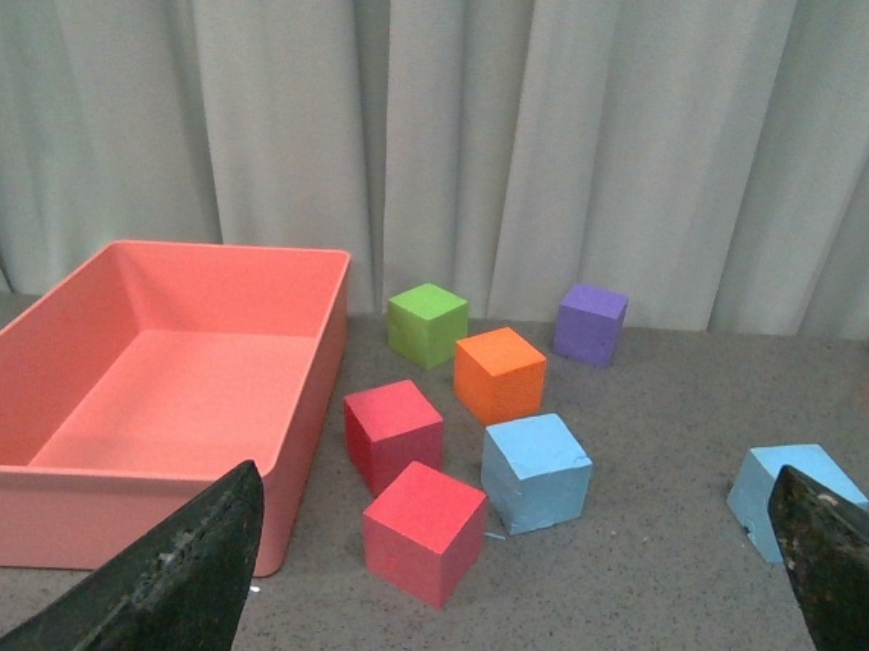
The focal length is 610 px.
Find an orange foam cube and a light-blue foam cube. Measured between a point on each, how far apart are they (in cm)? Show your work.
Orange foam cube: at (498, 368), depth ~ 53.1 cm
Light-blue foam cube: at (536, 472), depth ~ 42.5 cm
Gap in the image plane ~ 7.6 cm
Depth gap = 53.1 - 42.5 = 10.6 cm
Straight-line distance = sqrt(gap in the image plane**2 + depth gap**2) = sqrt(7.6**2 + 10.6**2) = 13.0 cm
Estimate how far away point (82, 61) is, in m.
0.570
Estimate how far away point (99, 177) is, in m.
0.640
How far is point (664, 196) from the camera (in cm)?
64.4
